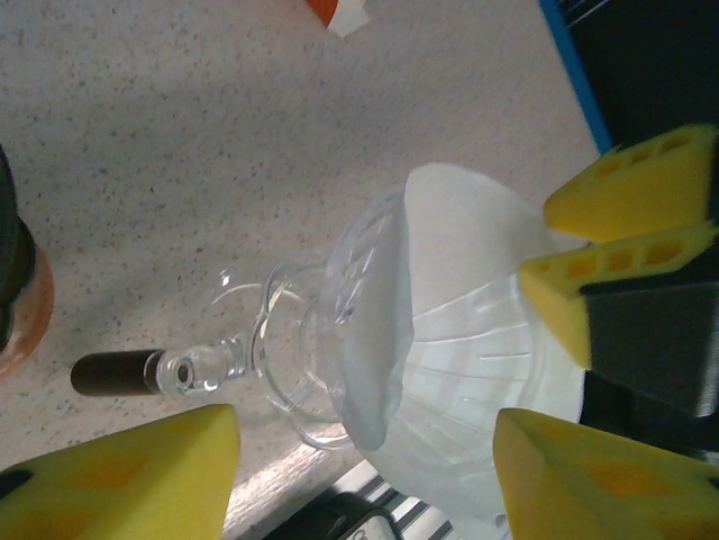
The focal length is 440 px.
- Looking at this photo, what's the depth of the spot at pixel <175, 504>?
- 6.5cm
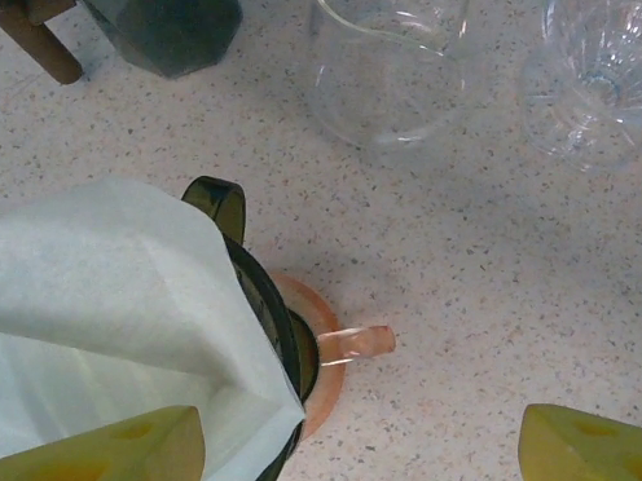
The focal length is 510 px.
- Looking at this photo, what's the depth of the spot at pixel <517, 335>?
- 29.3cm
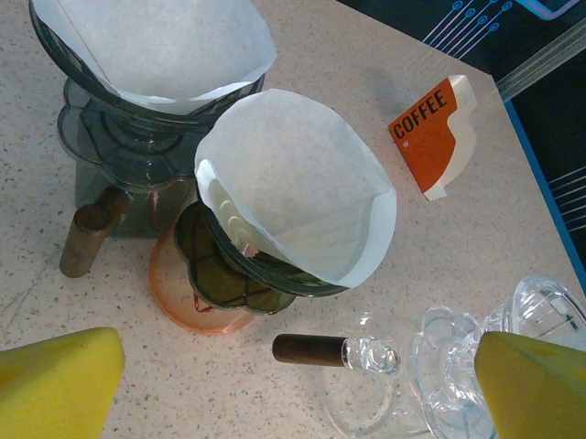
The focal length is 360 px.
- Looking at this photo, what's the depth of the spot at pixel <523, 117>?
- 81.9cm
